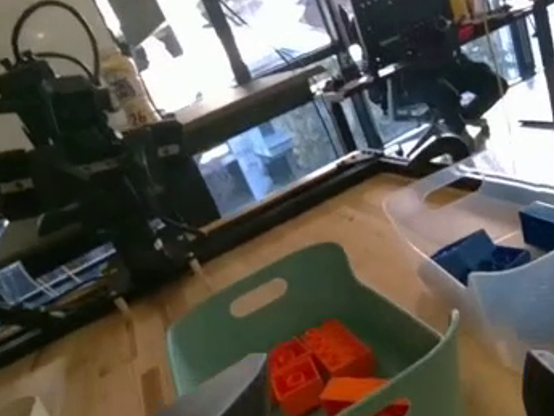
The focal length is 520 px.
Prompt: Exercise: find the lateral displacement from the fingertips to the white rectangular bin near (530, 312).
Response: right 0.091 metres

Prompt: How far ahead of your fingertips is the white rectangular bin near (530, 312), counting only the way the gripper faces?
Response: roughly 0.179 metres

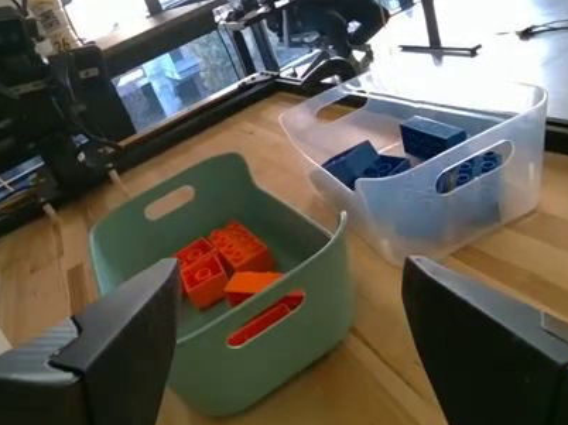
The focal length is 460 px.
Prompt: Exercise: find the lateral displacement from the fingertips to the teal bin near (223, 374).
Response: left 0.026 metres

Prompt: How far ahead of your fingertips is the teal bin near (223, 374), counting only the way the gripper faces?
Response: roughly 0.099 metres

